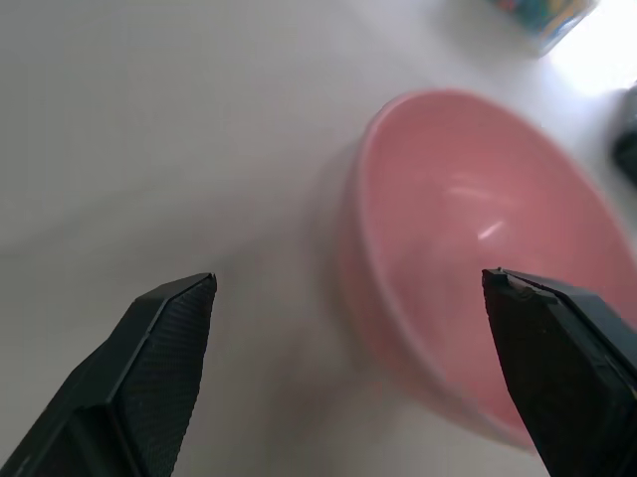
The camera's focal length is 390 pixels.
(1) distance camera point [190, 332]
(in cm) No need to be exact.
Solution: 8
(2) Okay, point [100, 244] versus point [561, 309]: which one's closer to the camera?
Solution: point [561, 309]
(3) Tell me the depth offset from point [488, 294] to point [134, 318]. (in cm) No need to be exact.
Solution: -3
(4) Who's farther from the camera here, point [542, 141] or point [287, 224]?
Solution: point [542, 141]
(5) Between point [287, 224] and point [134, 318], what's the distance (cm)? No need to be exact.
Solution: 9
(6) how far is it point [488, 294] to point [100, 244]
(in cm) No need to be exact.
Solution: 12
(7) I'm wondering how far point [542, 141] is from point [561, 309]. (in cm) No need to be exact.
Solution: 15
